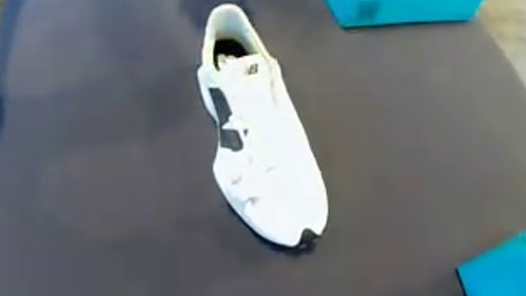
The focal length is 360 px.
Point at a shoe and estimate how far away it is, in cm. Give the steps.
Pixel: (268, 175)
Endpoints: (218, 144), (297, 113)
Size in pixels = sqrt((297 - 218)**2 + (144 - 113)**2) = 85 px
True size ~ 9.3 cm
Distance from the camera = focal length * true size / size in pixels = 360 * 9.3 / 85 = 39.4 cm
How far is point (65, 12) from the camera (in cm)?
52.0
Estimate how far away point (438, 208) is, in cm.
44.2
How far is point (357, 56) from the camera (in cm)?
52.6
